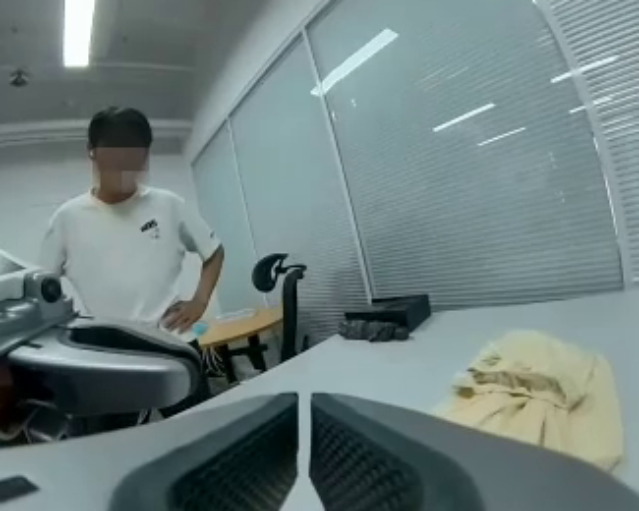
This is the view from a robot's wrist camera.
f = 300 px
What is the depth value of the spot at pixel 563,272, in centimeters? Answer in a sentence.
The range from the camera to the spot at pixel 563,272 is 82 cm.

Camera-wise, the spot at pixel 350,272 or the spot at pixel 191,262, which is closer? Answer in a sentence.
Comparing the spot at pixel 350,272 with the spot at pixel 191,262, the nearer to the camera is the spot at pixel 350,272.

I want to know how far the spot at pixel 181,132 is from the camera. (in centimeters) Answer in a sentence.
The distance between the lens and the spot at pixel 181,132 is 265 cm.

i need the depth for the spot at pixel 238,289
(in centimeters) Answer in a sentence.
Measured from the camera, the spot at pixel 238,289 is 249 cm away.

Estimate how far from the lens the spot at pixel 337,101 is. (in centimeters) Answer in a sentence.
Looking through the camera, the spot at pixel 337,101 is about 136 cm away.

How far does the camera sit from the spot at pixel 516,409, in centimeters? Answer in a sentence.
Along the camera's viewing axis, the spot at pixel 516,409 is 37 cm out.

